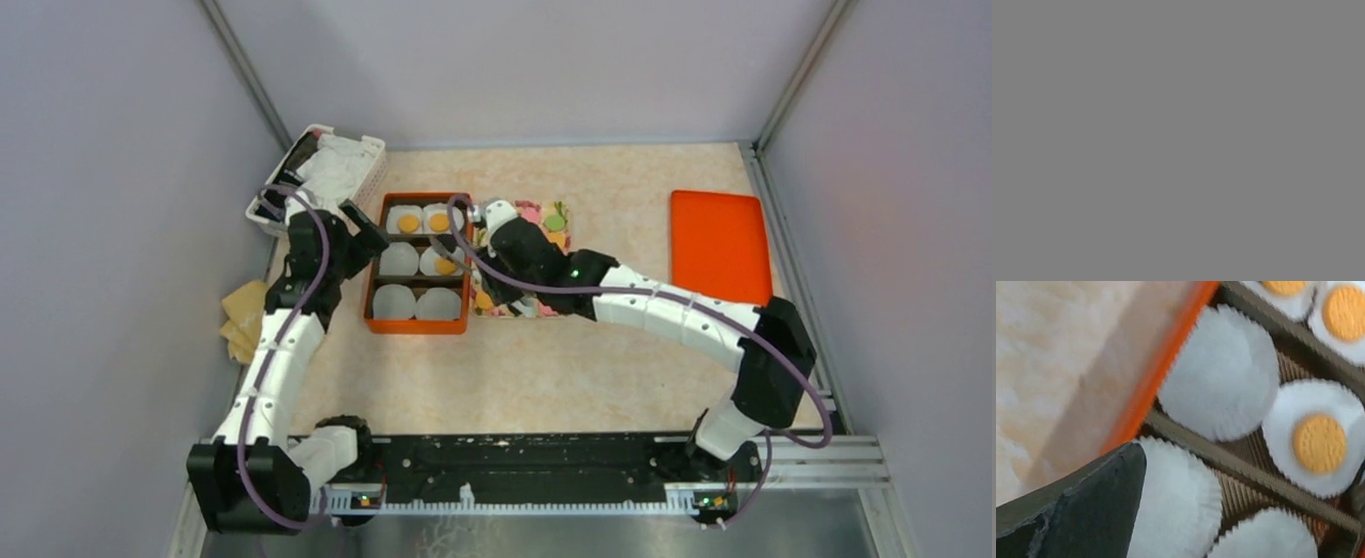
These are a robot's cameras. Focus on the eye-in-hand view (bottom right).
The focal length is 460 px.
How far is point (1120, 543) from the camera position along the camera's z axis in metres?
0.13

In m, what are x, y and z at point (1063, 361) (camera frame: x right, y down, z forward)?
(-0.074, -0.038, 0.321)

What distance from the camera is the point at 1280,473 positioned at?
356 millimetres

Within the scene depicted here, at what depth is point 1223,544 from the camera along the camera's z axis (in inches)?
13.04

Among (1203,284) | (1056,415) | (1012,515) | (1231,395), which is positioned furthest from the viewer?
(1231,395)

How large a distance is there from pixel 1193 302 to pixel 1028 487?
0.512ft

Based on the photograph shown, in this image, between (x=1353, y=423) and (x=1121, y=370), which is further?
(x=1353, y=423)

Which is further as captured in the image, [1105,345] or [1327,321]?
[1327,321]

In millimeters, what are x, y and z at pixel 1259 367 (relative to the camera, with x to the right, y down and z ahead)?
(61, -40, 347)

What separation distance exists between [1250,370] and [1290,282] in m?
0.08

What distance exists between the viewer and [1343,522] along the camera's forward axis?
331mm

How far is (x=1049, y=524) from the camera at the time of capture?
0.312 feet

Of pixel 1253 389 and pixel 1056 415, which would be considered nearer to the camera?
pixel 1056 415

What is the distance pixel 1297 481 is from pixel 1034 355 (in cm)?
20.7

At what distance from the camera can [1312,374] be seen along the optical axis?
365 mm

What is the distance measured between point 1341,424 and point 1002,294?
26.7 centimetres

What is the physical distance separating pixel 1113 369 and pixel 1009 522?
24.4 centimetres

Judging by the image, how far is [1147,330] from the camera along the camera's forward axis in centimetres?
33.7

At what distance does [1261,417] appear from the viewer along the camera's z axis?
343 millimetres

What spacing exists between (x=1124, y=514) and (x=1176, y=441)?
170 mm

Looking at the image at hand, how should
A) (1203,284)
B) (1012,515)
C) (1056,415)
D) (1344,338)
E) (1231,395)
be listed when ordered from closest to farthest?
(1012,515), (1203,284), (1056,415), (1231,395), (1344,338)

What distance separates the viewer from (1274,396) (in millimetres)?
342

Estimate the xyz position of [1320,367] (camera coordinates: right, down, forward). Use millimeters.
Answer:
(109, -41, 346)
